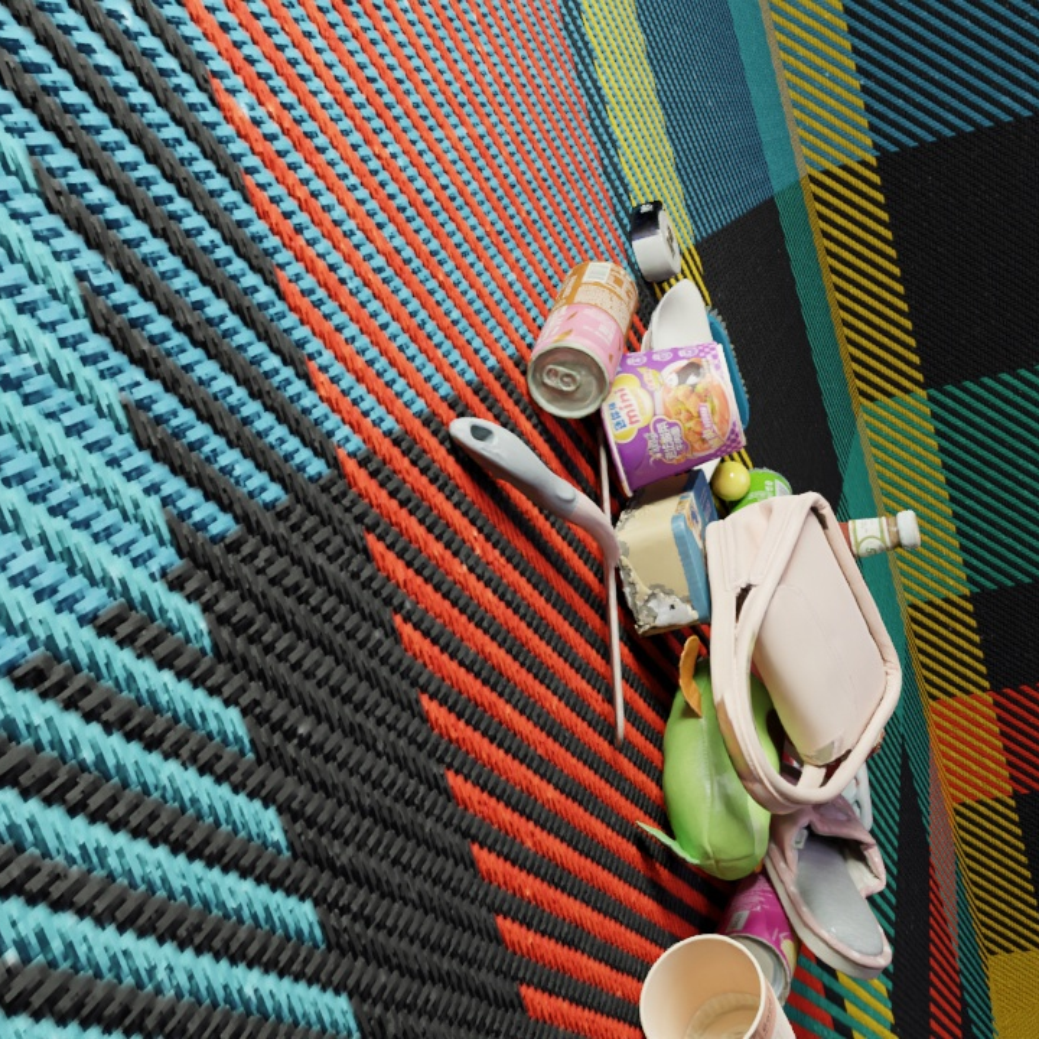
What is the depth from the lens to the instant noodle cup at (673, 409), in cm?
99.9
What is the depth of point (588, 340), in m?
0.89
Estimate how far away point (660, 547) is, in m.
1.00
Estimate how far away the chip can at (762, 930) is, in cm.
106.6
